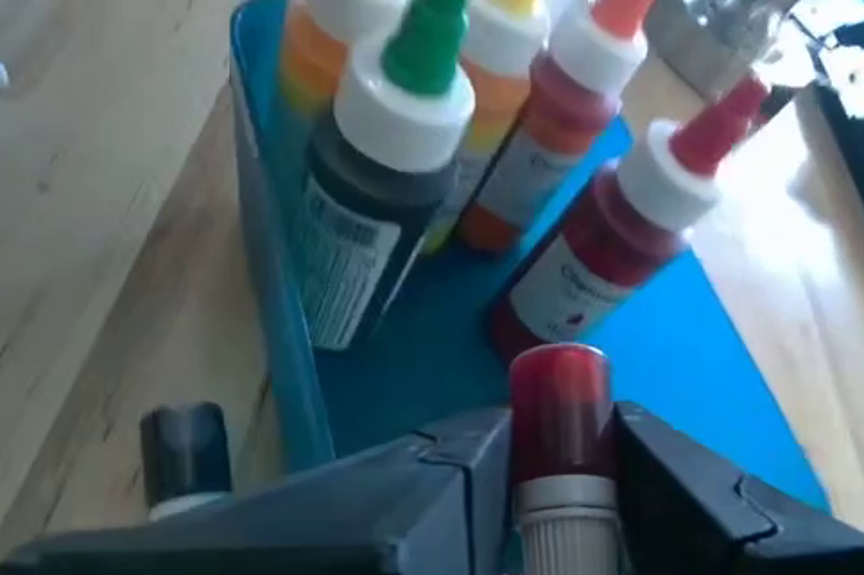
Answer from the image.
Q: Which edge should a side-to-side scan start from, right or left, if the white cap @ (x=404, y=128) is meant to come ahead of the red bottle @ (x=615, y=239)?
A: left
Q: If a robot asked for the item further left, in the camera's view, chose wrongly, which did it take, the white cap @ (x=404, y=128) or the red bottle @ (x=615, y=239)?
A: the red bottle
